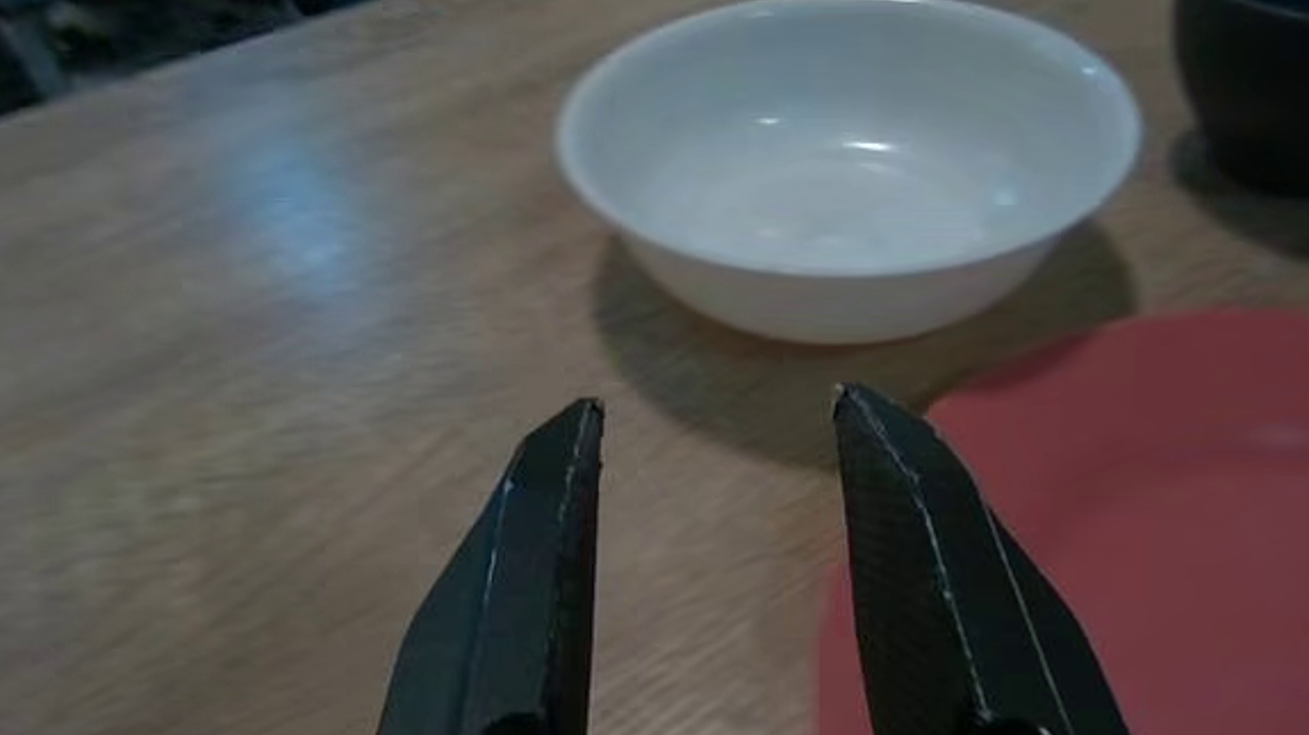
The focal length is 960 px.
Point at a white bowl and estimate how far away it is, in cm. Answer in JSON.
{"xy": [832, 167], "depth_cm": 31.3}
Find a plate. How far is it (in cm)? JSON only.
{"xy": [1171, 463], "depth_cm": 21.2}
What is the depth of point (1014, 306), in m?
0.267
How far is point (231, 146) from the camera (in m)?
0.397
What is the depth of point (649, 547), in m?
0.216
